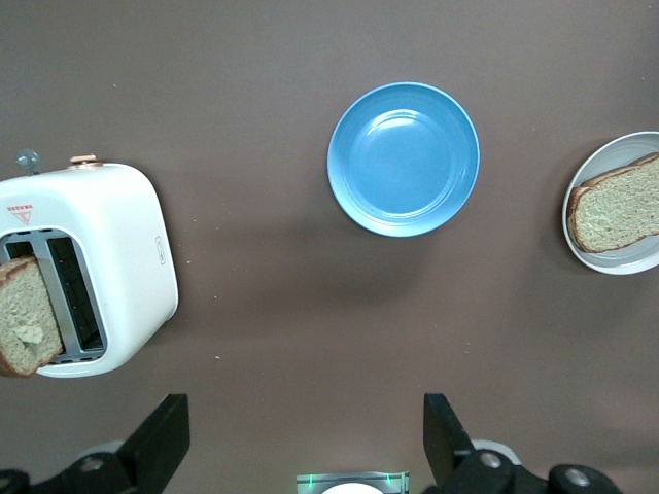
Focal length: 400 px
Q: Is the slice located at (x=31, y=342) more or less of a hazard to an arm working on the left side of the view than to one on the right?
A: more
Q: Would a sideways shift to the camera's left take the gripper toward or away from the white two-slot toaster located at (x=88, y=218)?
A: toward
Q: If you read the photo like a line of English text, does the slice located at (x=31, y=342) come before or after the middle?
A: before
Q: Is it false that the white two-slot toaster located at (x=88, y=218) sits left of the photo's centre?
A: no
